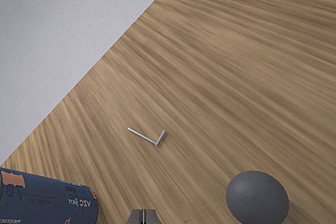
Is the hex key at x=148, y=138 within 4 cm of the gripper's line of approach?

yes

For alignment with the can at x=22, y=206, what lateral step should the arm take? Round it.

left by 0.10 m

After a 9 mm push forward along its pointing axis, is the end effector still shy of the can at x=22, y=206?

yes

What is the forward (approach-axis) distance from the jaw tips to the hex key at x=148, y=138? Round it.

0.11 m

